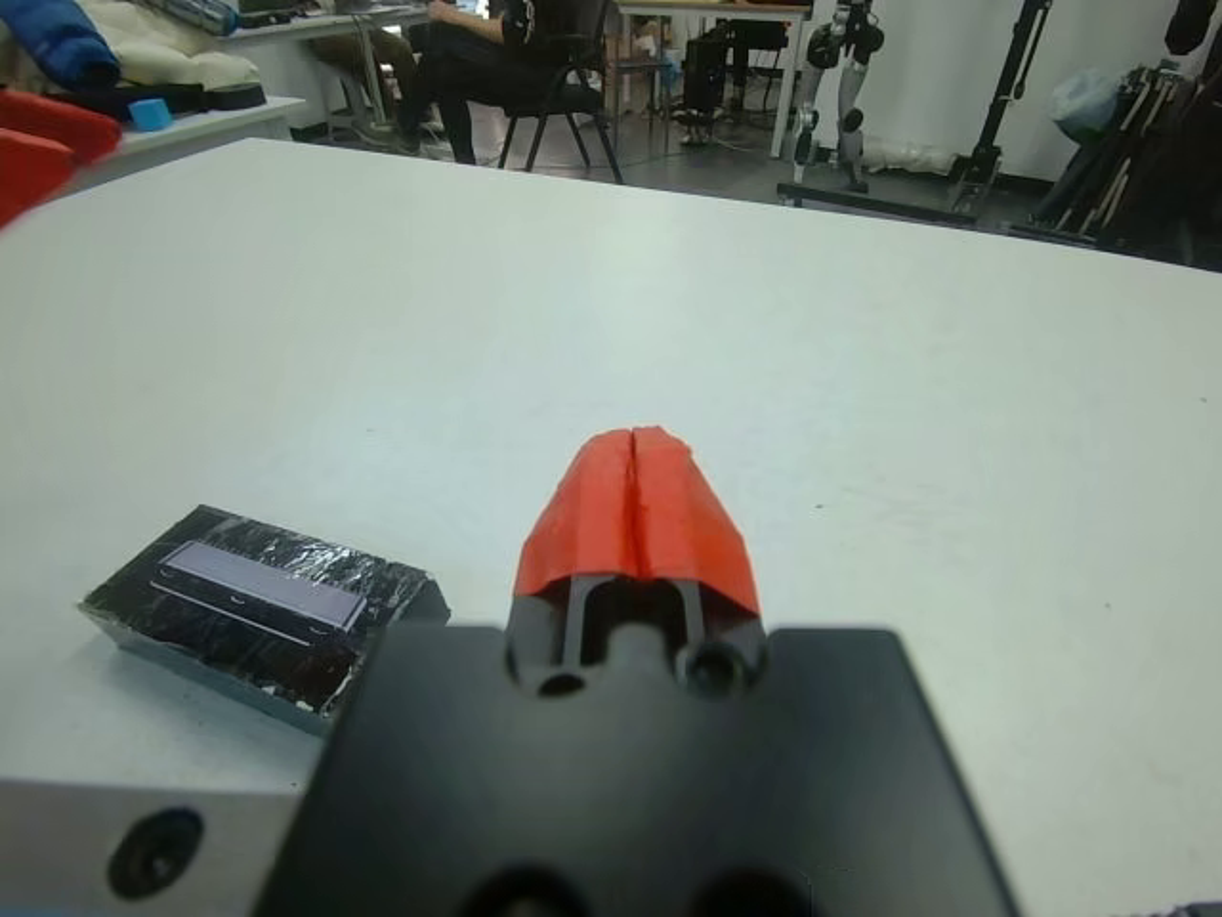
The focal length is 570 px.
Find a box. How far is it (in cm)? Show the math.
Position in the image: (270, 612)
Edges: (229, 694), (296, 534)
Size in pixels = sqrt((296 - 229)**2 + (694 - 534)**2) = 173 px
Real size ~ 5.7 cm
Depth = focal length * real size / size in pixels = 570 * 5.7 / 173 = 18.8 cm
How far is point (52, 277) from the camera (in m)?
0.446
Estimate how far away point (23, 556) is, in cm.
23.3
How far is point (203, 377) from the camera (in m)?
0.333
